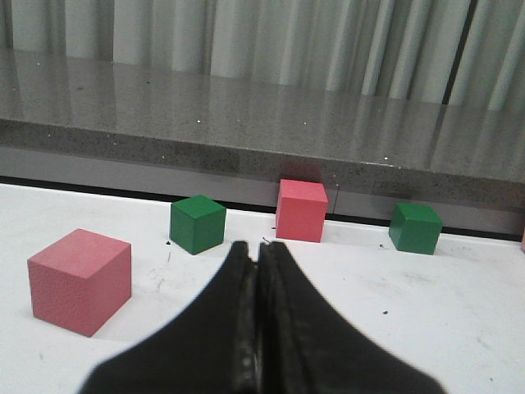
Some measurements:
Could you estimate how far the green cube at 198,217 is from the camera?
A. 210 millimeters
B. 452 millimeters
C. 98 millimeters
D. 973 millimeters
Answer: B
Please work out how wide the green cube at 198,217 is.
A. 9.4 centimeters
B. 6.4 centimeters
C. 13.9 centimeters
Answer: B
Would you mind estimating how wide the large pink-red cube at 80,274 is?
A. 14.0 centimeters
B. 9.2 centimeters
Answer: B
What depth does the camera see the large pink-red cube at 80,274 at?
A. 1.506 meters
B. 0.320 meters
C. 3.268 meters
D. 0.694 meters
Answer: B
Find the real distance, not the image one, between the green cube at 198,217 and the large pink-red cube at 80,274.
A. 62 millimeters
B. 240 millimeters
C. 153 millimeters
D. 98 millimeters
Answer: C
